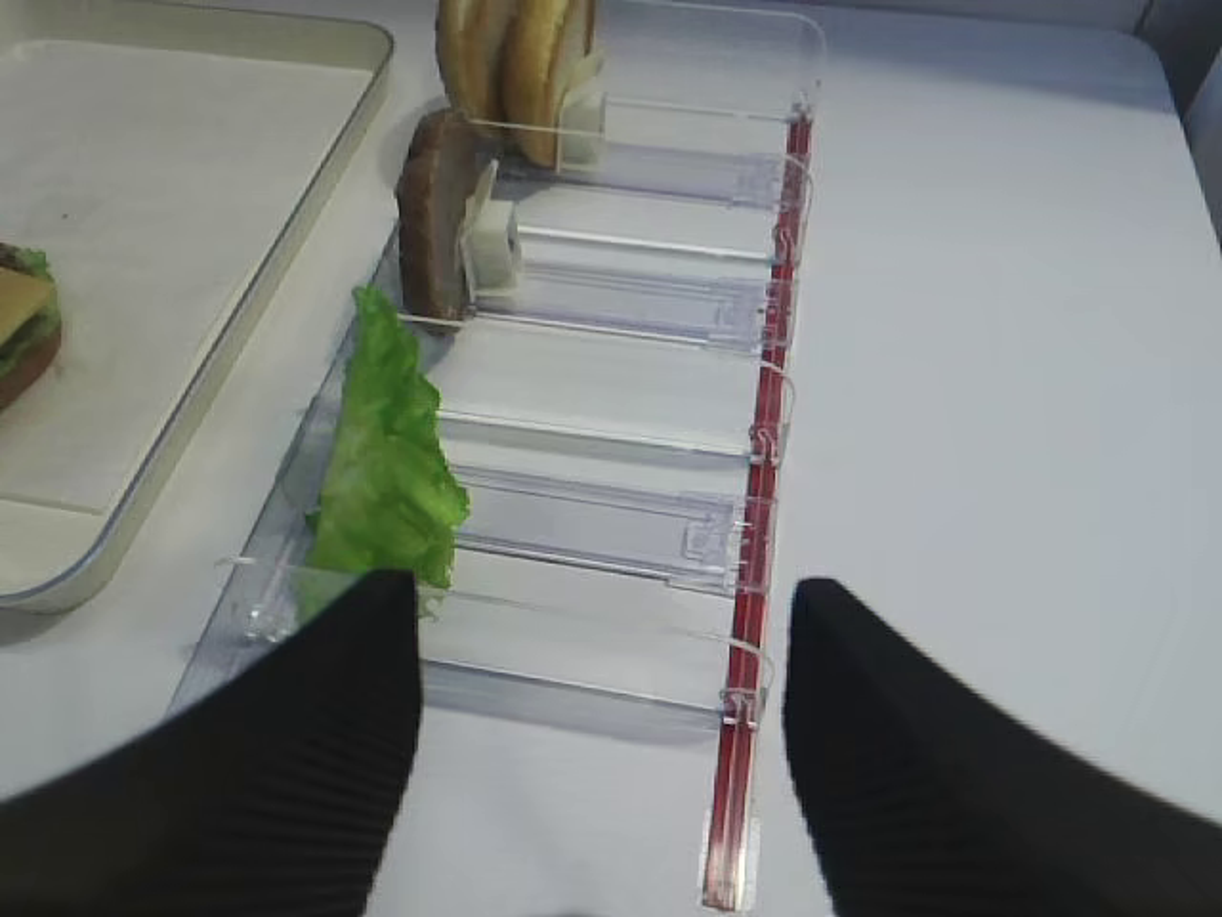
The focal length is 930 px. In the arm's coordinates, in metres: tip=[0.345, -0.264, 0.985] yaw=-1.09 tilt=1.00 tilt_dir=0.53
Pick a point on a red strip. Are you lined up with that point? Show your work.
Red strip: pixel (736, 755)
Where the gripper would land if lowered straight down: (658, 886)
Offset right in the image ≈ 0.026 m
Offset up in the image ≈ 0.038 m
Image right, in the arm's axes = (cos(yaw), sin(yaw)) = (cos(-1.09), sin(-1.09)) = (0.462, -0.887)
Image up, in the arm's axes = (-sin(yaw), cos(yaw)) = (0.887, 0.462)
Move = offset right × image right + offset up × image up = 0.026 × (0.462, -0.887) + 0.038 × (0.887, 0.462) = (0.046, -0.006) m
Goal = tip + move = (0.345, -0.264) + (0.046, -0.006) = (0.391, -0.270) m
Length of the move = √(0.046² + (-0.006)²) = 0.046 m
Lined up (within 0.02 m)? 0.046 ≥ 0.02, so no
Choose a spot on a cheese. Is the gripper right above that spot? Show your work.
Cheese: pixel (23, 295)
Where the gripper would land if lowered straight down: (658, 886)
Offset right in the image ≈ -0.239 m
Offset up in the image ≈ 0.203 m
Image right, in the arm's axes = (cos(yaw), sin(yaw)) = (cos(-1.09), sin(-1.09)) = (0.462, -0.887)
Image up, in the arm's axes = (-sin(yaw), cos(yaw)) = (0.887, 0.462)
Move = offset right × image right + offset up × image up = -0.239 × (0.462, -0.887) + 0.203 × (0.887, 0.462) = (0.070, 0.306) m
Goal = tip + move = (0.345, -0.264) + (0.070, 0.306) = (0.415, 0.042) m
Length of the move = √(0.070² + 0.306²) = 0.314 m
Lined up (within 0.02 m)? 0.314 ≥ 0.02, so no
